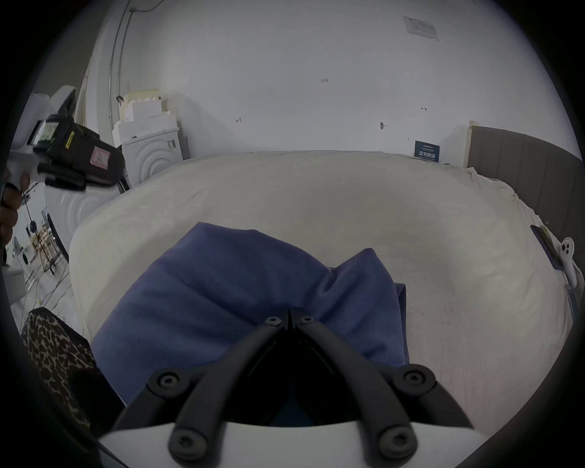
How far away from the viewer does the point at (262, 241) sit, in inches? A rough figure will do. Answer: About 5 inches.
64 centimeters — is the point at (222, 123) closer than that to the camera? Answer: No.
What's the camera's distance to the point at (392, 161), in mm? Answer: About 622 millimeters.
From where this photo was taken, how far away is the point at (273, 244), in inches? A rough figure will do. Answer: About 5 inches.
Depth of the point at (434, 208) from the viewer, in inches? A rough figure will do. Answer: About 10 inches.
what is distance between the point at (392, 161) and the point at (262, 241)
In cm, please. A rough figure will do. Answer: About 74 centimeters.
